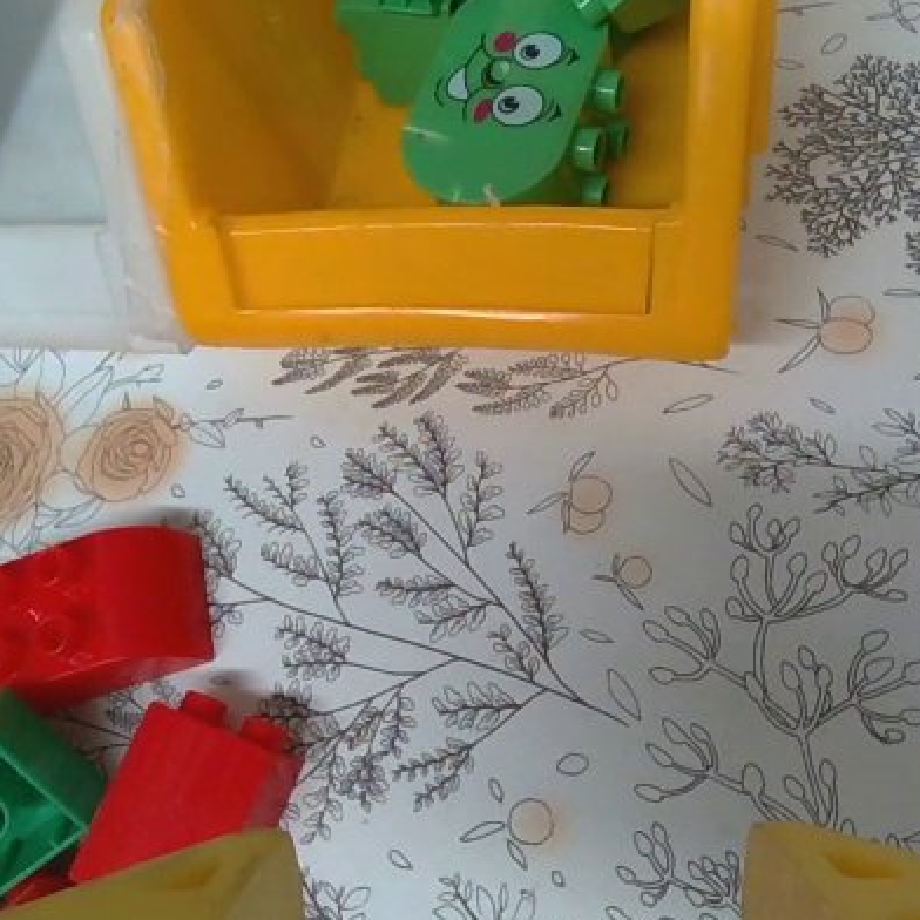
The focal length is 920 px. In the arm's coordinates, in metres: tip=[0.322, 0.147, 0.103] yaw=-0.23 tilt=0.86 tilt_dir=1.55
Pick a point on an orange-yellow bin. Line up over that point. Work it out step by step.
Orange-yellow bin: pixel (299, 228)
Going straight down, the gripper lands at: (631, 885)
Error right in the image ≈ -0.053 m
Error up in the image ≈ 0.125 m
Image right, in the arm's axes = (cos(yaw), sin(yaw)) = (cos(-0.23), sin(-0.23)) = (0.974, -0.228)
Image up, in the arm's axes = (-sin(yaw), cos(yaw)) = (0.228, 0.974)
Move = error right · image right + error up · image up = -0.053 · (0.974, -0.228) + 0.125 · (0.228, 0.974) = (-0.023, 0.134) m
Target = tip + move = (0.322, 0.147) + (-0.023, 0.134) = (0.299, 0.281) m
Distance to move = √((-0.023)² + 0.134²) = 0.136 m
Lined up before moving (within 0.02 m)? 0.136 ≥ 0.02, so no
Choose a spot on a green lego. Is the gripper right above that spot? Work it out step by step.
Green lego: pixel (517, 97)
Going straight down, the gripper lands at: (631, 885)
Error right in the image ≈ -0.009 m
Error up in the image ≈ 0.159 m
Image right, in the arm's axes = (cos(yaw), sin(yaw)) = (cos(-0.23), sin(-0.23)) = (0.974, -0.228)
Image up, in the arm's axes = (-sin(yaw), cos(yaw)) = (0.228, 0.974)
Move = error right · image right + error up · image up = -0.009 · (0.974, -0.228) + 0.159 · (0.228, 0.974) = (0.027, 0.157) m
Target = tip + move = (0.322, 0.147) + (0.027, 0.157) = (0.349, 0.304) m
Distance to move = √(0.027² + 0.157²) = 0.159 m
Lined up (within 0.02 m)? 0.159 ≥ 0.02, so no
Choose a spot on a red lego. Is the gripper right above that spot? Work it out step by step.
Red lego: pixel (99, 613)
Going straight down, the gripper lands at: (631, 885)
Error right in the image ≈ -0.109 m
Error up in the image ≈ 0.057 m
Image right, in the arm's axes = (cos(yaw), sin(yaw)) = (cos(-0.23), sin(-0.23)) = (0.974, -0.228)
Image up, in the arm's axes = (-sin(yaw), cos(yaw)) = (0.228, 0.974)
Move = error right · image right + error up · image up = -0.109 · (0.974, -0.228) + 0.057 · (0.228, 0.974) = (-0.093, 0.080) m
Target = tip + move = (0.322, 0.147) + (-0.093, 0.080) = (0.229, 0.227) m
Distance to move = √((-0.093)² + 0.080²) = 0.123 m
Lined up (within 0.02 m)? 0.123 ≥ 0.02, so no
